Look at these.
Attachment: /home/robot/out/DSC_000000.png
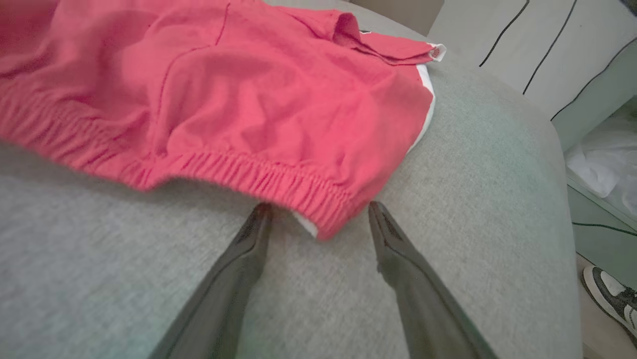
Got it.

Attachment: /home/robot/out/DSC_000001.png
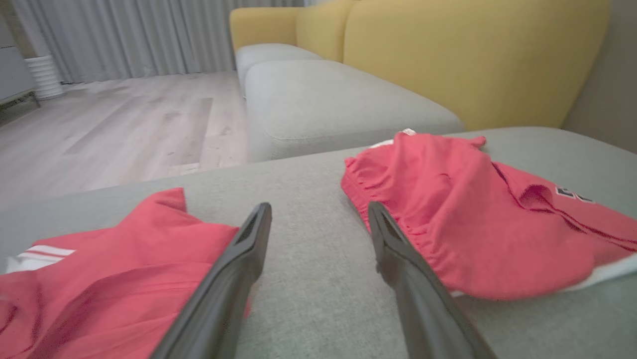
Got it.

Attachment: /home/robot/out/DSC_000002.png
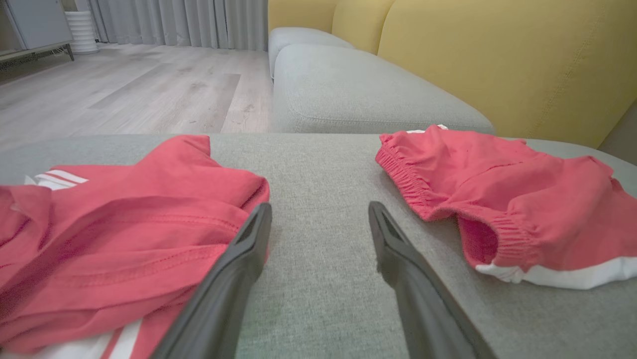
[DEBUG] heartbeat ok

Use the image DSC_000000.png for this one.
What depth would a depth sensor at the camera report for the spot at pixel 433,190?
About 6.1 in
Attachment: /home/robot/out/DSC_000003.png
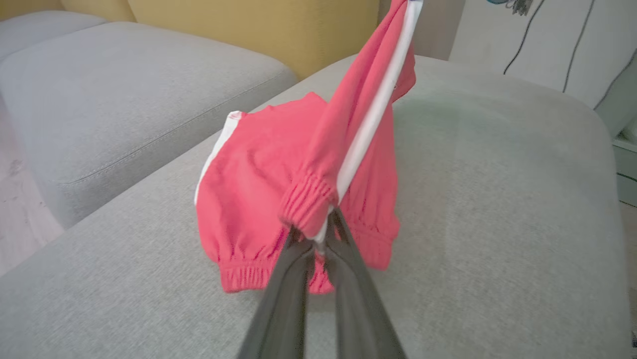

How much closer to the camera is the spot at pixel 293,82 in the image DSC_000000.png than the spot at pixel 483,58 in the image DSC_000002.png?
22.5 in
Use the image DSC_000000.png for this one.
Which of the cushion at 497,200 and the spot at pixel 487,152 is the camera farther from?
The spot at pixel 487,152
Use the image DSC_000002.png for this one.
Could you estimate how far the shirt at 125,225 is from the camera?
About 5.1 in
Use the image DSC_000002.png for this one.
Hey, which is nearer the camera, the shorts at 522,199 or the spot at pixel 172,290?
The spot at pixel 172,290
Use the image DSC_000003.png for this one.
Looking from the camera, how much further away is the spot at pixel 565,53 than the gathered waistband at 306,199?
About 23.8 in
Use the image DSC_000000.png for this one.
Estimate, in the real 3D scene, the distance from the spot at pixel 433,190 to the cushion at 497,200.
About 2.6 in
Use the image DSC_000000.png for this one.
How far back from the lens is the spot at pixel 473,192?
About 6.9 in
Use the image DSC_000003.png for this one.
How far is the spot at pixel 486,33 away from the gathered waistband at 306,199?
About 42.0 in
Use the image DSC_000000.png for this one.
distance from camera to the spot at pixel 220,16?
About 6.3 in
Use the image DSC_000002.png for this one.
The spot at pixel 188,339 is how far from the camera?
About 2.1 in
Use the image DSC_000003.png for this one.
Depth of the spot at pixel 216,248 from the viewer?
About 7.1 in
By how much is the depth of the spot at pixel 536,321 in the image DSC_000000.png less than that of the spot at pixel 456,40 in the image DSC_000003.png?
29.2 in
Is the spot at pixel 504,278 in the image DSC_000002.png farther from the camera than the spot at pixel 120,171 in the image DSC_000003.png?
No
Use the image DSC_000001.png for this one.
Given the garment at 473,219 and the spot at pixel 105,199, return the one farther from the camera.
The spot at pixel 105,199
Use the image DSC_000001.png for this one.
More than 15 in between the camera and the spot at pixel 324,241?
No
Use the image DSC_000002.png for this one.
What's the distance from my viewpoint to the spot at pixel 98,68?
About 72.0 in
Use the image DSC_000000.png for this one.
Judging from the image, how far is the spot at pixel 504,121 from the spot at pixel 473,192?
About 6.6 in
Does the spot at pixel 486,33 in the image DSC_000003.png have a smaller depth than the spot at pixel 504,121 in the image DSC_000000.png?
No
